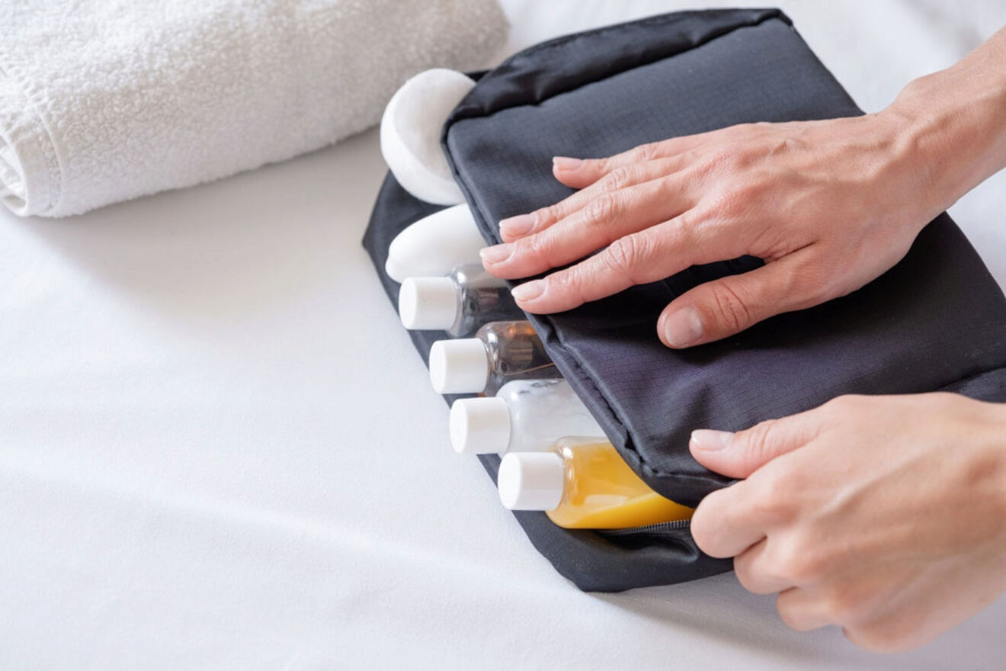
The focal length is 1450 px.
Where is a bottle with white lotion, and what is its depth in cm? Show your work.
Pixel: (521, 418)
Endpoints: (451, 428), (587, 409)
Size in pixels = sqrt((587 - 451)^2 + (428 - 409)^2) = 137 px
Actual size ≈ 5.5 cm
Depth = focal length * actual size / size in pixels = 1450 * 5.5 / 137 = 58.2 cm
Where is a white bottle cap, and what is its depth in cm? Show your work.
Pixel: (531, 479)
Endpoints: (496, 482), (565, 478)
Size in pixels = sqrt((565 - 496)^2 + (482 - 478)^2) = 69 px
Actual size ≈ 2.6 cm
Depth = focal length * actual size / size in pixels = 1450 * 2.6 / 69 = 54.6 cm
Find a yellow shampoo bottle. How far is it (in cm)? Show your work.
Pixel: (584, 488)
Endpoints: (499, 470), (692, 510)
Size in pixels = sqrt((692 - 499)^2 + (510 - 470)^2) = 197 px
Actual size ≈ 7.5 cm
Depth = focal length * actual size / size in pixels = 1450 * 7.5 / 197 = 55.2 cm
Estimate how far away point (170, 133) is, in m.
0.65
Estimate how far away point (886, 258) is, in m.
0.58
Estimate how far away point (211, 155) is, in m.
0.68
